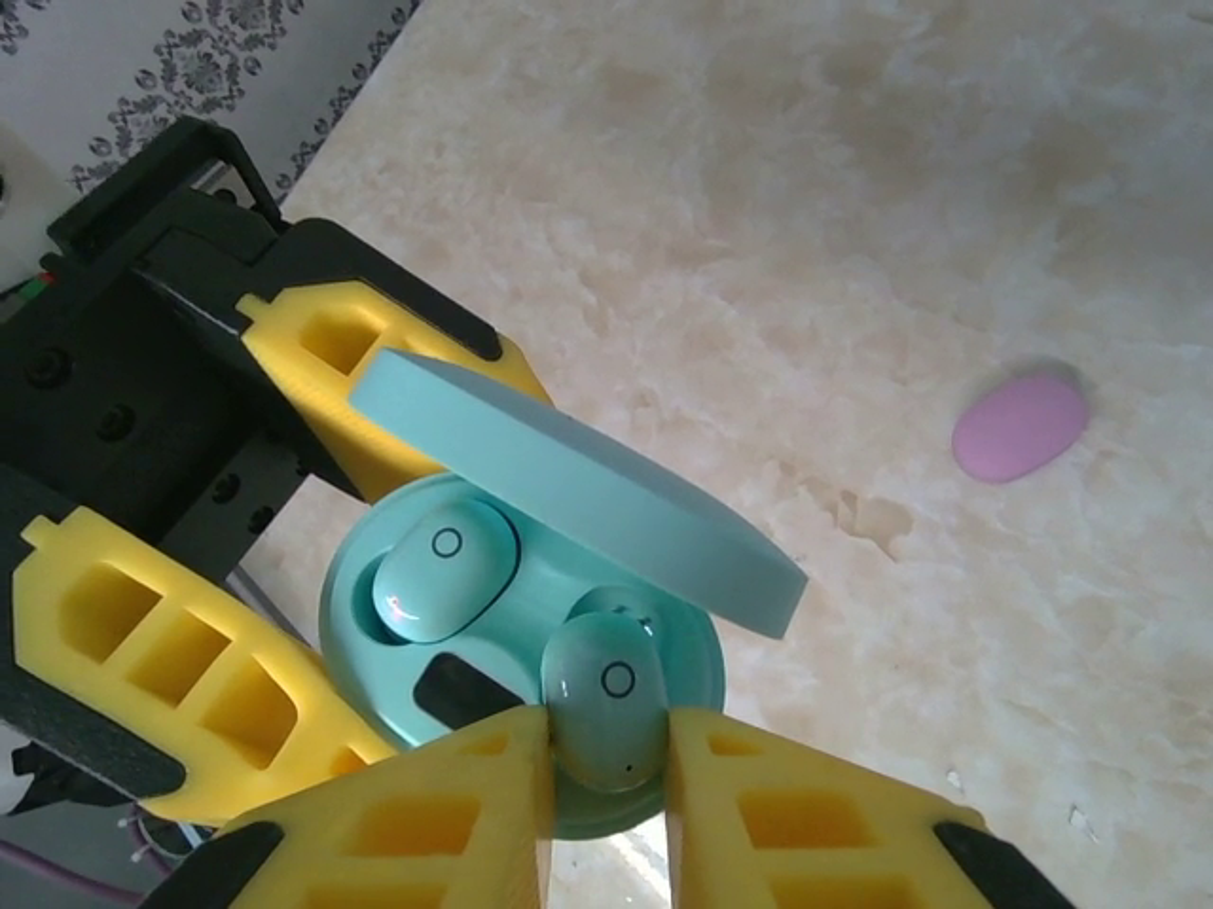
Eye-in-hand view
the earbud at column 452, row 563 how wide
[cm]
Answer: 1.5 cm
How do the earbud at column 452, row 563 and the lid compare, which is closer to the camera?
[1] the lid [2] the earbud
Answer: 1
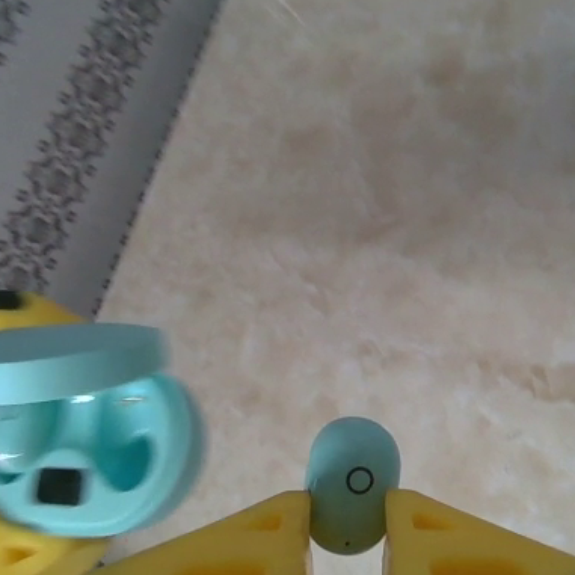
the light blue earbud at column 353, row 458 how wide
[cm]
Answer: 1.2 cm
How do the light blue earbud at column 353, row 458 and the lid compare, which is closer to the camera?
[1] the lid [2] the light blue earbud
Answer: 2
